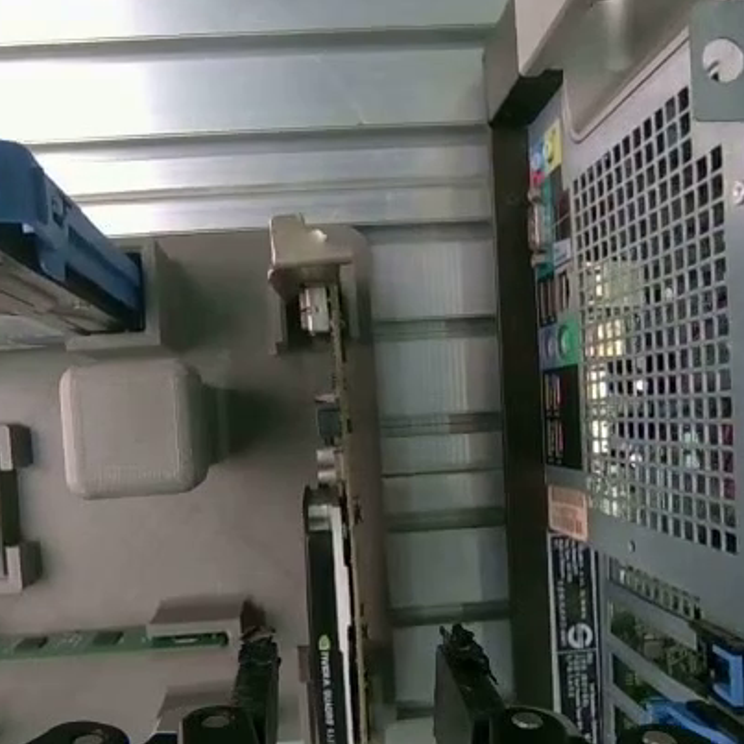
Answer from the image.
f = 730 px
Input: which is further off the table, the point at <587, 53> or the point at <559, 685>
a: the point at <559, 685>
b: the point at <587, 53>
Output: b
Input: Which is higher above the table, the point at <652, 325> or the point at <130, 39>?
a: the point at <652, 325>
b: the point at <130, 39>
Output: a
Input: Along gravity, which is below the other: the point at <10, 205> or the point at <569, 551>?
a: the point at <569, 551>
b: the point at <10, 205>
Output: a
